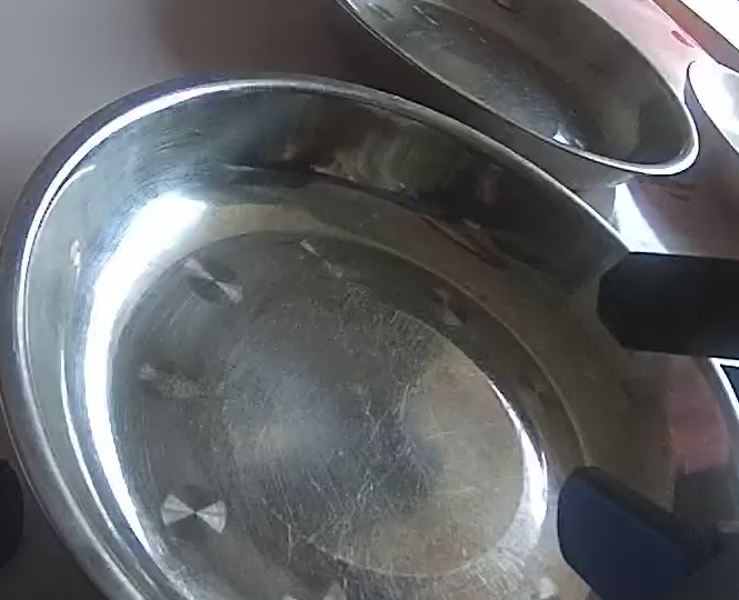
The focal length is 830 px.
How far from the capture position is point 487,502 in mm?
183

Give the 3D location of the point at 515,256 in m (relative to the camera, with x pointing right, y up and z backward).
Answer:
(0.040, 0.012, -0.224)

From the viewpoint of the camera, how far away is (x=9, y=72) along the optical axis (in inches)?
9.40

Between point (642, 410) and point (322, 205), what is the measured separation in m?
0.097

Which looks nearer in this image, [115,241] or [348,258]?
[115,241]

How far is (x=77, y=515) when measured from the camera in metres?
0.107

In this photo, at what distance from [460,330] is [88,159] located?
10.2 centimetres

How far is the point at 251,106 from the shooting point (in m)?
0.195

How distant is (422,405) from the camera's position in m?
0.193

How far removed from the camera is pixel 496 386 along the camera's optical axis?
0.205m

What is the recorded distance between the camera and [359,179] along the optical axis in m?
0.218

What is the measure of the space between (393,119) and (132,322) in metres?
0.090

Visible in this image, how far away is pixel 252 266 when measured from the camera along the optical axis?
19.3 centimetres

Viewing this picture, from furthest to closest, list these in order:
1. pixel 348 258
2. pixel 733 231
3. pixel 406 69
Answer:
pixel 733 231 > pixel 406 69 > pixel 348 258

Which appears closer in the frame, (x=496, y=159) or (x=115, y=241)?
(x=115, y=241)

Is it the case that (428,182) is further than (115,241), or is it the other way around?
(428,182)

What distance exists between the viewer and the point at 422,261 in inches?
8.62

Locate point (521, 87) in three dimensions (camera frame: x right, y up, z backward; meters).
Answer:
(0.074, 0.101, -0.383)

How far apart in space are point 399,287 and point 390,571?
3.00 inches

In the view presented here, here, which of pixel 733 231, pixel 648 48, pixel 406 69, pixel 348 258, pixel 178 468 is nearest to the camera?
pixel 178 468

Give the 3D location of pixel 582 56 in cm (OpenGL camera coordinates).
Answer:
(11.2, 12.5, -40.9)

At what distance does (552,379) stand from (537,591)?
60mm
